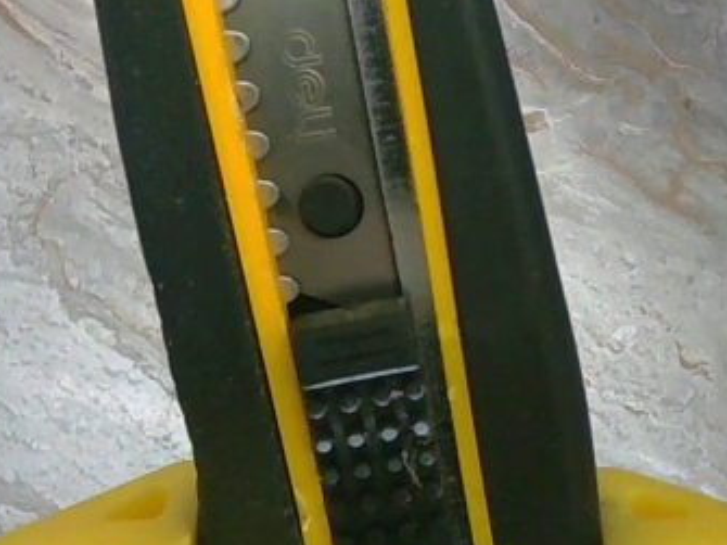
### If you measured from the camera, how much farther would the point at 584,33 be than the point at 367,90 in cm?
15.5 cm

### If I'm looking through this camera, how far away is the point at 341,98 in cm?
7.4 cm

### From the camera, how far is the point at 608,90 in cm?
23.2 cm

### Checking: how far is the point at 547,68 from my camera right now in cm?
23.0 cm

### Depth of the point at 363,391 from the viewer in cm?
7.7 cm

### Find the depth of the point at 109,300. Use cm.
23.8 cm

